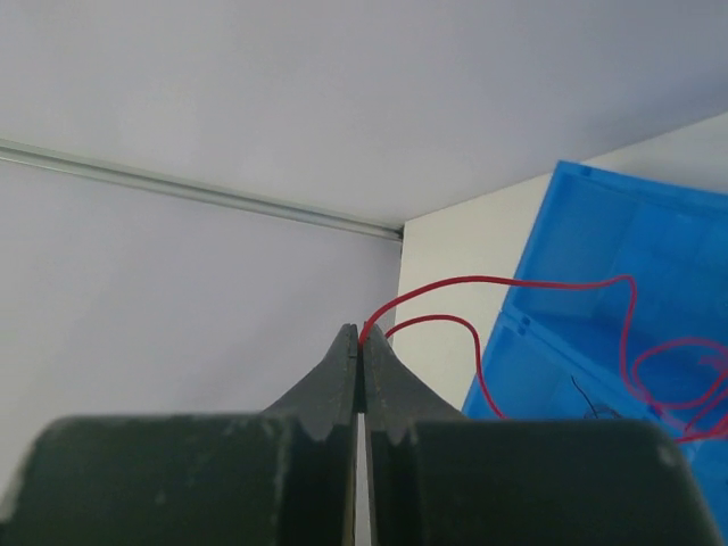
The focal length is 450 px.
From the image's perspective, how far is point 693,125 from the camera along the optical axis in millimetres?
404

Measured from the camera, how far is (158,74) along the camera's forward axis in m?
0.436

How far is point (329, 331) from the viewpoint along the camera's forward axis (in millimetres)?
894

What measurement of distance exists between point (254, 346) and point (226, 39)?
0.574 m

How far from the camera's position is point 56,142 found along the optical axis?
656 millimetres

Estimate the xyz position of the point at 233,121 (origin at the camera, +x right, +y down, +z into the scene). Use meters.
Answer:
(-0.154, -0.184, 0.516)

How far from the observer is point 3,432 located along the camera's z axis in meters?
0.667

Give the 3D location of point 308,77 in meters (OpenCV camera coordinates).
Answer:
(-0.052, -0.185, 0.408)

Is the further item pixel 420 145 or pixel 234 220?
pixel 234 220

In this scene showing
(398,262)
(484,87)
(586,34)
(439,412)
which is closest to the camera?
(439,412)

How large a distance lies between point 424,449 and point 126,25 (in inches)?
17.72

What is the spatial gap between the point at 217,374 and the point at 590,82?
2.339ft

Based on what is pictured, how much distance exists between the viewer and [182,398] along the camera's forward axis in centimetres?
77.3

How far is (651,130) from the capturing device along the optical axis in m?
0.424

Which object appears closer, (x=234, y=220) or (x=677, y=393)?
(x=677, y=393)

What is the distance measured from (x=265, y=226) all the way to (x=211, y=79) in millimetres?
429

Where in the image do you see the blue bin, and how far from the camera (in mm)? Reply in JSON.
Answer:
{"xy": [614, 262], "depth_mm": 449}

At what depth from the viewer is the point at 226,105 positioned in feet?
1.576
